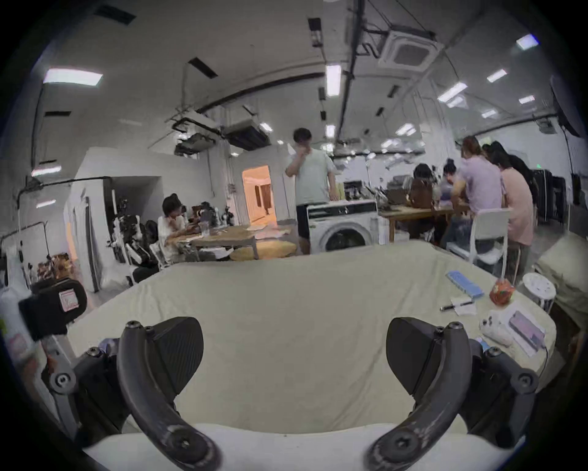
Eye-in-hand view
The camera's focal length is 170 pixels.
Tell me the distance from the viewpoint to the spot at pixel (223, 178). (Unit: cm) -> It's about 577.0 centimeters away.
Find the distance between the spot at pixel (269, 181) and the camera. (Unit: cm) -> The spot at pixel (269, 181) sits about 630.5 centimeters away.
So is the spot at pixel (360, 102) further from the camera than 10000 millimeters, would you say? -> No
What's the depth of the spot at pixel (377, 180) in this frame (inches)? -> Its depth is about 280.6 inches.
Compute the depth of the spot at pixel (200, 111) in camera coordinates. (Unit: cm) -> I'd estimate 328.2 centimeters.
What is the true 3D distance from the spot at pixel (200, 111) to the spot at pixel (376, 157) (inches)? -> ~281.6 inches
